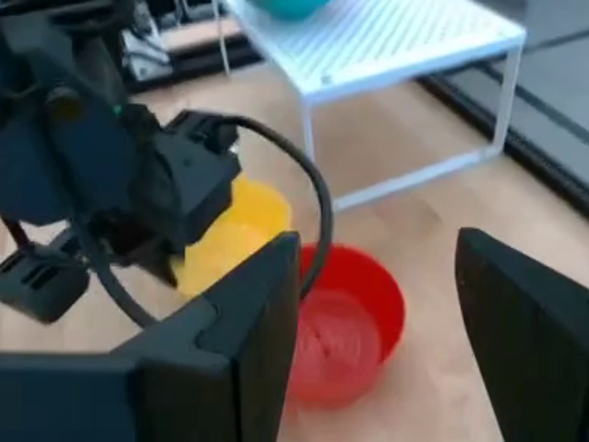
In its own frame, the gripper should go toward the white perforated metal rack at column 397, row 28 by 5.5 cm to the right and 0.7 cm up.
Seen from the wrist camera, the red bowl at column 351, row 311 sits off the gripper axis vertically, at 18.8 cm down.
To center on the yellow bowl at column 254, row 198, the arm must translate left.
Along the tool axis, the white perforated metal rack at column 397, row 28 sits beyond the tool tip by 39.0 cm.
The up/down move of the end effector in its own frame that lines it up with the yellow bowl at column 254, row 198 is 11.6 cm down.
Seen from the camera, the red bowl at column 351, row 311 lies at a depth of 39.0 cm.
